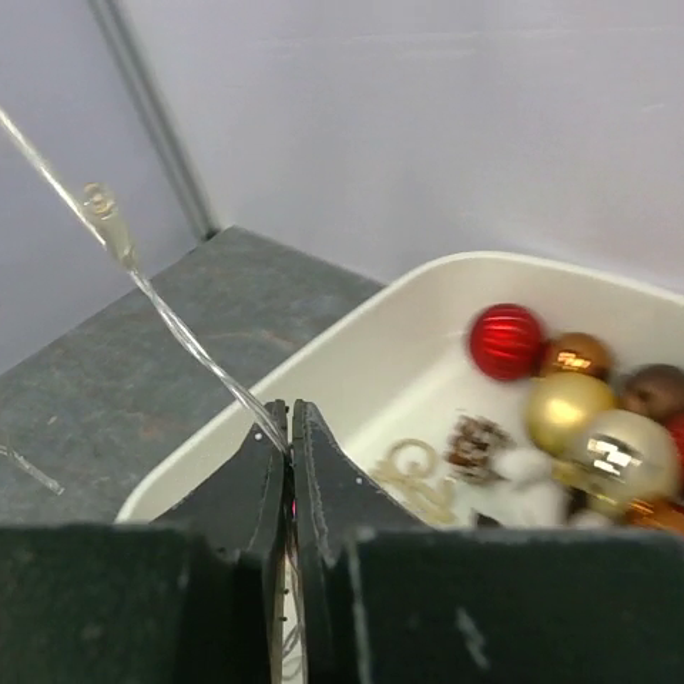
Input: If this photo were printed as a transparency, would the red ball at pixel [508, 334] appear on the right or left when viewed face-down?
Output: left
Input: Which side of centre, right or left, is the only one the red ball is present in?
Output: right
